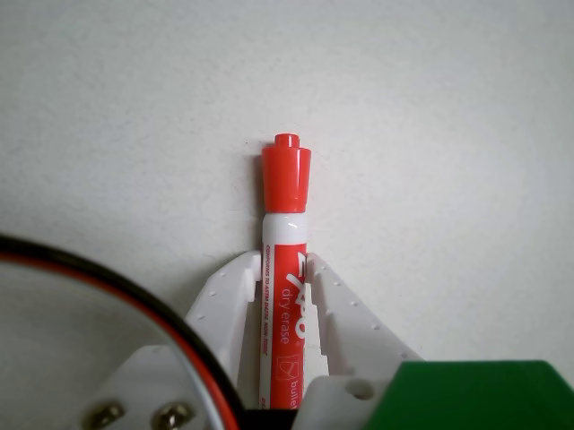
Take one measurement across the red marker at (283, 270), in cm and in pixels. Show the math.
Actual span ~ 1.7 cm
Edge pixels: (263, 270), (304, 271)
Span in pixels = sqrt((304 - 263)**2 + (271 - 270)**2) = 41 px
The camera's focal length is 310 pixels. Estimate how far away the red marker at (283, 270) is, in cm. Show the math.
Distance = focal length * actual span / span in pixels = 310 * 1.7 / 41 = 12.9 cm
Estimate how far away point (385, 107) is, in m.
0.14
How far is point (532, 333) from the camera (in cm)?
16.2
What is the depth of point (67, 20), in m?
0.11
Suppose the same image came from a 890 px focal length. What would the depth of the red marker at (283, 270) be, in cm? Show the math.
Distance = focal length * actual span / span in pixels = 890 * 1.7 / 41 = 36.9 cm
